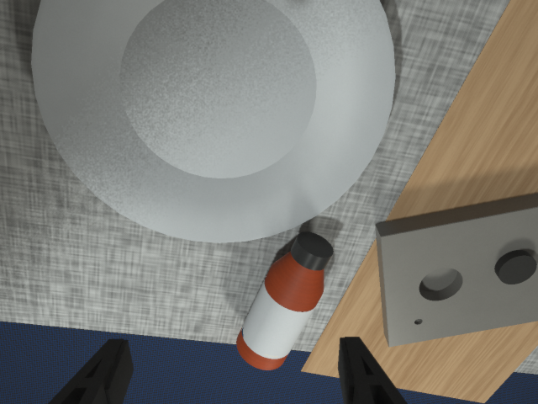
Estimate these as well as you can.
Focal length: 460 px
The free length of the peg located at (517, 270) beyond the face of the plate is 0.7 centimeters.
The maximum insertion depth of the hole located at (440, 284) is 1.2 centimeters.
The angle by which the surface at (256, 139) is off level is 0°.
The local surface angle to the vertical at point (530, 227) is 90°.
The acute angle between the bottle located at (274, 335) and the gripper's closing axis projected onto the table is 69°.
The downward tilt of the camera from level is 58°.
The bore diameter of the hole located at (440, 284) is 3.7 centimeters.
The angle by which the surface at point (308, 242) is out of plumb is 0°.
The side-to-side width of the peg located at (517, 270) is 3.1 centimeters.
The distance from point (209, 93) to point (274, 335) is 19.3 centimeters.
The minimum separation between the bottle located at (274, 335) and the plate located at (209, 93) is 0.8 centimeters.
